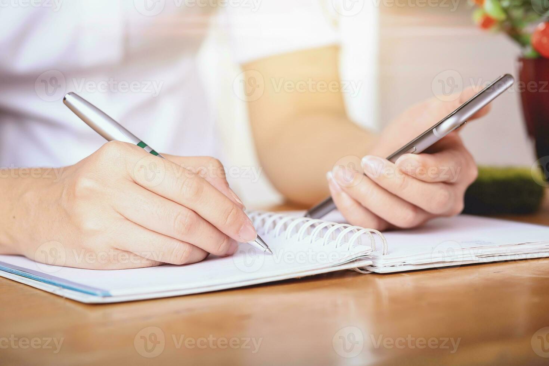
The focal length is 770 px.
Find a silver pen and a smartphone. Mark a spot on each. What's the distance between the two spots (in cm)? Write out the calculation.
Silver pen: at (119, 135), depth ≈ 42.0 cm
Smartphone: at (435, 131), depth ≈ 41.8 cm
Gap in the image plane ≈ 17.3 cm
Depth gap = 42.0 − 41.8 = 0.2 cm
Total distance = √(gap in the image plane² + depth gap²) = √(17.3² + 0.2²) = 17.3 cm
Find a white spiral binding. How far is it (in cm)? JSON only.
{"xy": [314, 230], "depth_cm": 41.0}
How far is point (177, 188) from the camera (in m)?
0.368
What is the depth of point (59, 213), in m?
0.393
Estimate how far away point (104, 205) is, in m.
0.377
